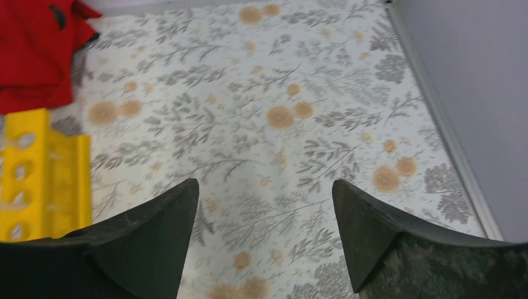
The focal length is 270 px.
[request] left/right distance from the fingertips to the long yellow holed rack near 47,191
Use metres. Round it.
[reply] 0.22 metres left
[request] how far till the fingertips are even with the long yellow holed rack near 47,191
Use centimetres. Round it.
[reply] roughly 6 centimetres
